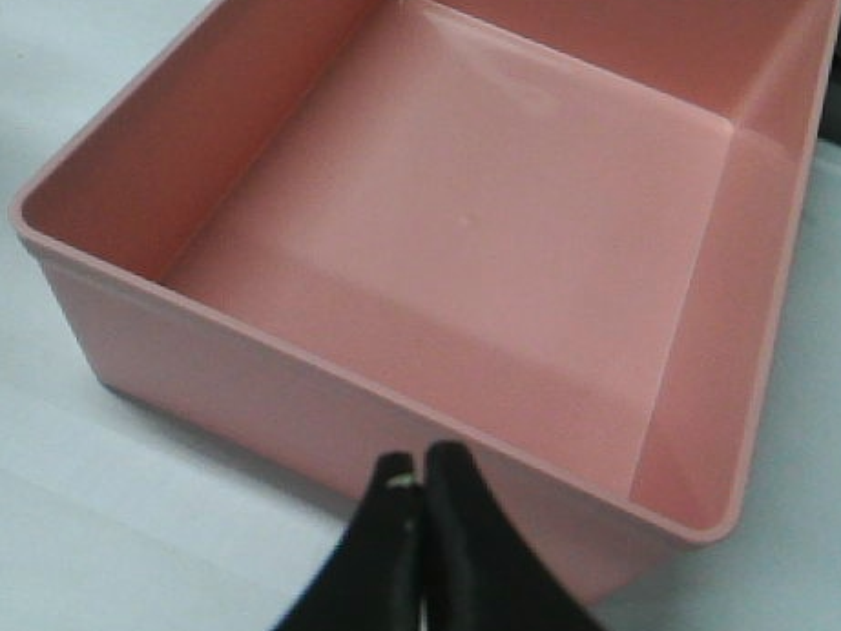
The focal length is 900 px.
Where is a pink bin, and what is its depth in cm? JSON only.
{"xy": [462, 174], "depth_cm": 45.6}
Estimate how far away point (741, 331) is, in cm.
32.7
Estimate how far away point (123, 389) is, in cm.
35.1
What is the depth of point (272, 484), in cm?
34.5
